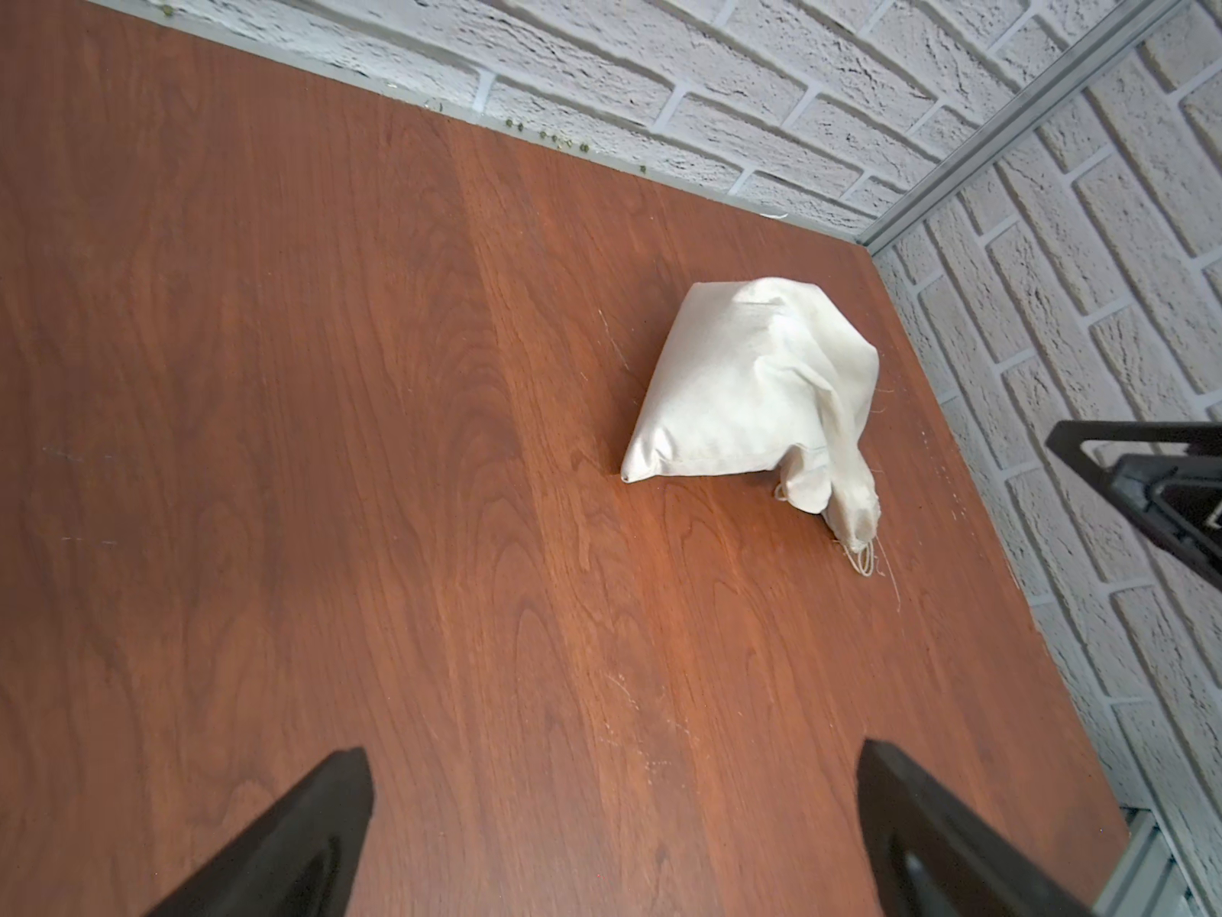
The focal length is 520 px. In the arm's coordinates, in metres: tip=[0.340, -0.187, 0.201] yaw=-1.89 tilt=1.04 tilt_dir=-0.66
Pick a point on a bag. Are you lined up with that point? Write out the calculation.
Bag: pixel (758, 399)
Where the gripper would land if lowered vertically: (418, 762)
Error right in the picture ≈ 0.153 m
Error up in the picture ≈ 0.185 m
Picture right, in the arm's axes = (cos(yaw), sin(yaw)) = (cos(-1.89), sin(-1.89)) = (-0.314, -0.949)
Picture up, in the arm's axes = (-sin(yaw), cos(yaw)) = (0.949, -0.314)
Move = error right × picture right + error up × picture up = 0.153 × (-0.314, -0.949) + 0.185 × (0.949, -0.314) = (0.128, -0.203) m
New position = tip + move = (0.340, -0.187) + (0.128, -0.203) = (0.468, -0.390) m
Length of the move = √(0.128² + (-0.203)²) = 0.240 m
Lined up (within 0.02 m)? 0.240 ≥ 0.02, so no
